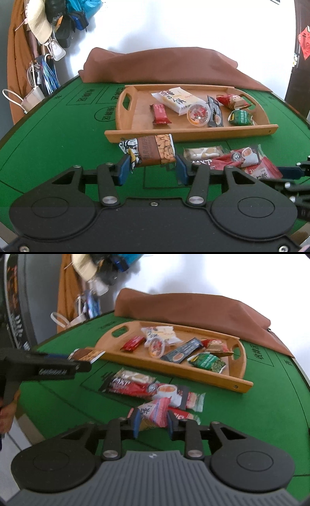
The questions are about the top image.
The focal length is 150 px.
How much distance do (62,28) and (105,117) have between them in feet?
2.17

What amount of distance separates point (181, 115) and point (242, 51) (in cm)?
101.8

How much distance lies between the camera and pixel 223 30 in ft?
2.71

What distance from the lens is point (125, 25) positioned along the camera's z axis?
33.06 inches

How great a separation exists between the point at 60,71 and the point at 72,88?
27.86 inches

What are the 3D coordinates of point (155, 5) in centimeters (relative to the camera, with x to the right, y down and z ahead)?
(0.9, -81.9, 75.2)

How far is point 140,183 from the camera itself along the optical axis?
0.655ft

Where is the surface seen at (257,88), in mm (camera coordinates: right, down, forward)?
(466, -165, 532)

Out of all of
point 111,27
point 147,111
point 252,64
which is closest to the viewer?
point 147,111

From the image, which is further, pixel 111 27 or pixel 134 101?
pixel 111 27

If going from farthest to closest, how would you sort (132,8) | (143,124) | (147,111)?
(132,8) > (147,111) > (143,124)

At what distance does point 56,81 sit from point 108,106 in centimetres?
64.2

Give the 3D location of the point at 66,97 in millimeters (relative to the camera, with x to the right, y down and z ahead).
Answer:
(-332, -105, 472)

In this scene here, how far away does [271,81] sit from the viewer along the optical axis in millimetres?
1004

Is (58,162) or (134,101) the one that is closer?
(58,162)

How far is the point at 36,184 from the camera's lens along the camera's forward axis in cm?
17.4

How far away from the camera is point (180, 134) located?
25.6 cm

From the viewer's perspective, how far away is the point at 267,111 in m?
0.38

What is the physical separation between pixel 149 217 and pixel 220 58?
0.72 m

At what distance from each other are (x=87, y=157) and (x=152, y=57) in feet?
1.54

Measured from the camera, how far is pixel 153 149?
161 mm

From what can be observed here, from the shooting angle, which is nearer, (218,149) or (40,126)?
(218,149)

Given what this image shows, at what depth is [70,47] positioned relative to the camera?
0.90m
